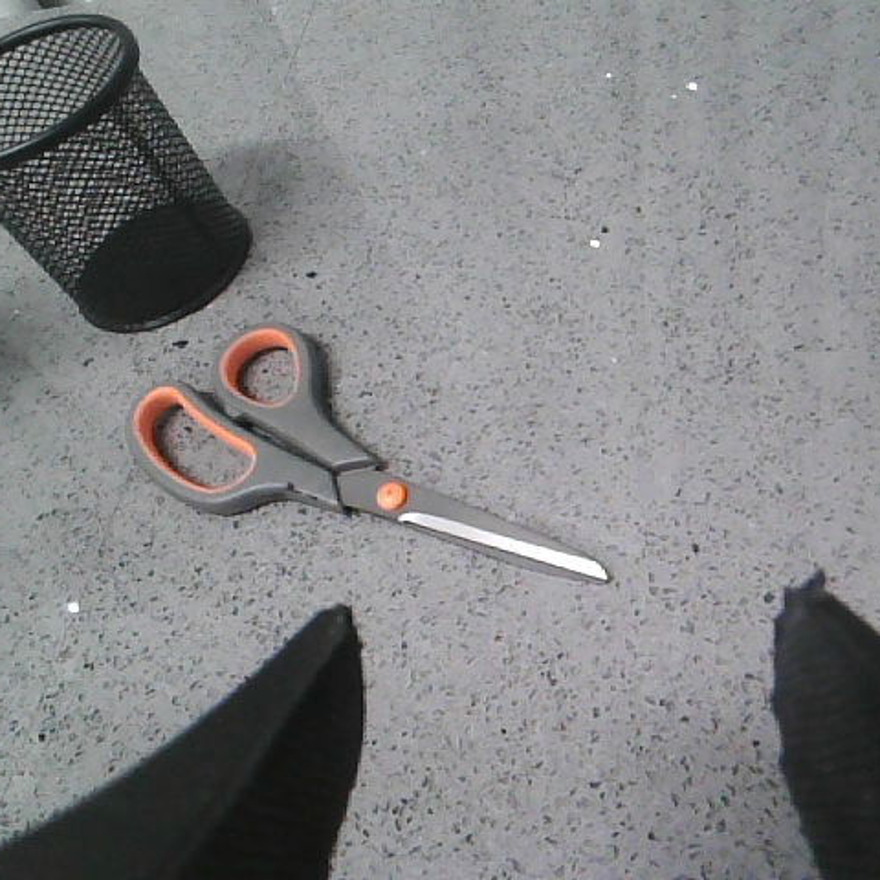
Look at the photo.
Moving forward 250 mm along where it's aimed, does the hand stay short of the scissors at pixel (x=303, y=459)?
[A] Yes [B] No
[B] No
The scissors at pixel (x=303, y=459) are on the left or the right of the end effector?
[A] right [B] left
[B] left
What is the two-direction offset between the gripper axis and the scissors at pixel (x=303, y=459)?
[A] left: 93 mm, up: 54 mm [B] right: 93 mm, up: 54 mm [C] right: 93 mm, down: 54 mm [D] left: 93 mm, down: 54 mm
[D] left: 93 mm, down: 54 mm
